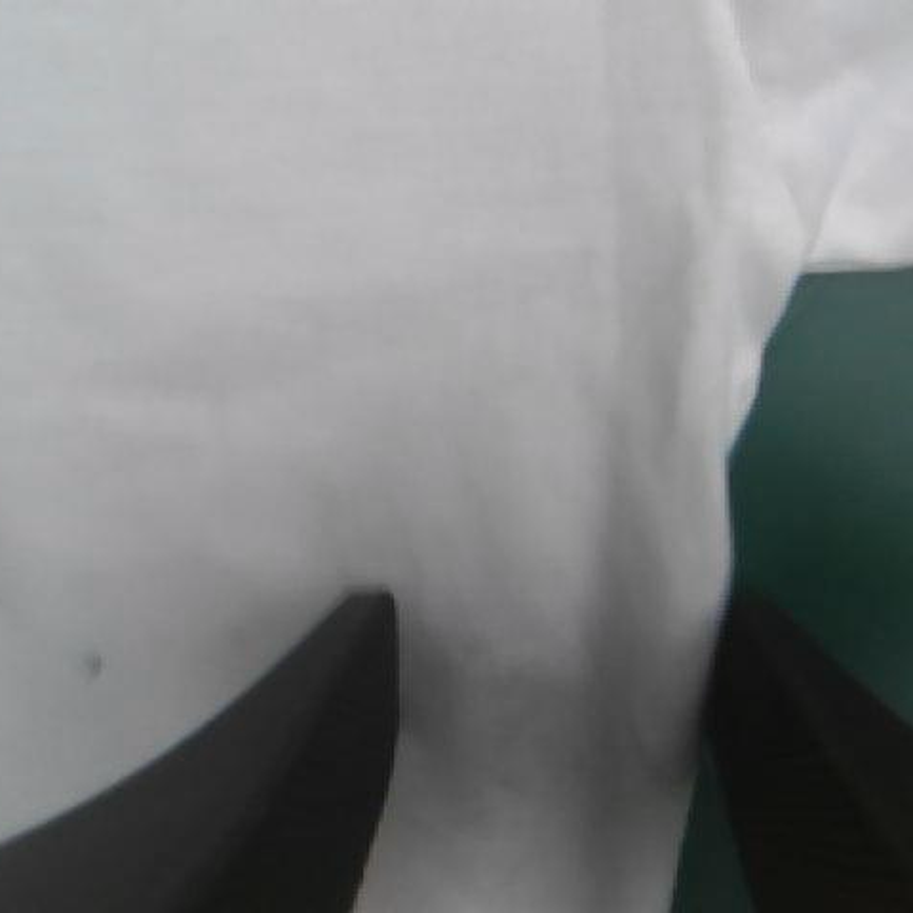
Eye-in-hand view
From the hand's current position, the T-shirt at (324, 343) is to the left.
The distance between the camera and the T-shirt at (324, 343) comes out to 12 cm.
